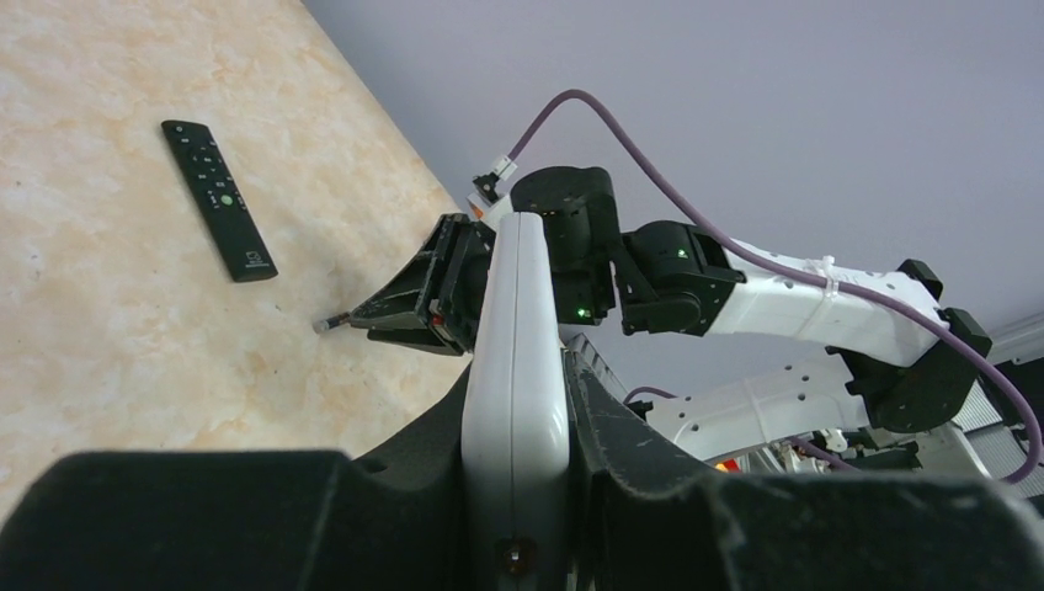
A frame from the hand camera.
Confirm or deny: the remote @ <190, 140> is wider than 9 centimetres. (Y/N)
Answer: N.
